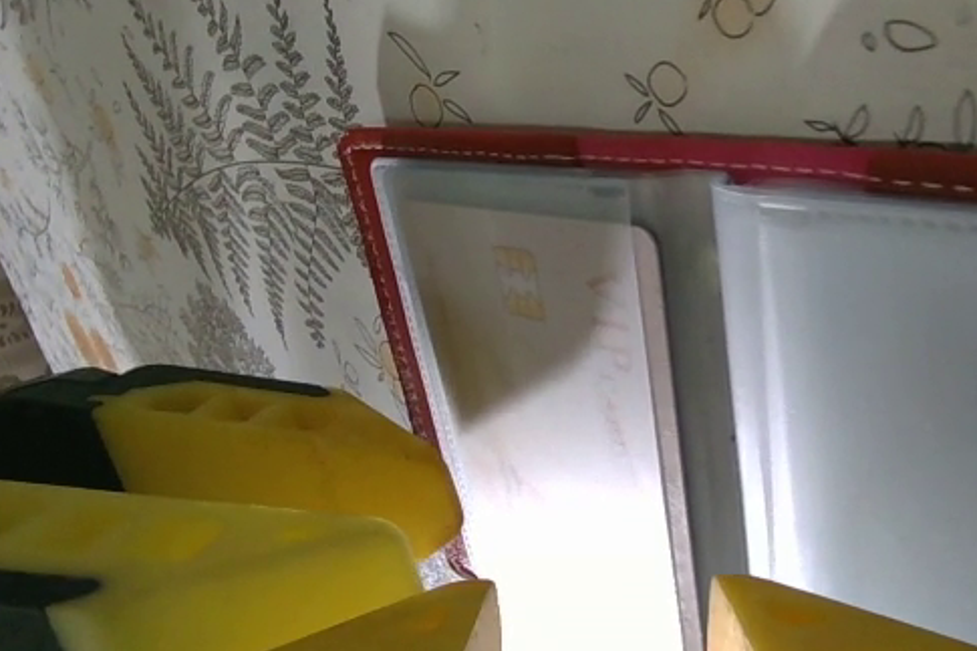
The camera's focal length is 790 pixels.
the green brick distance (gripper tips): Not found
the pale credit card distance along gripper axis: 4 cm
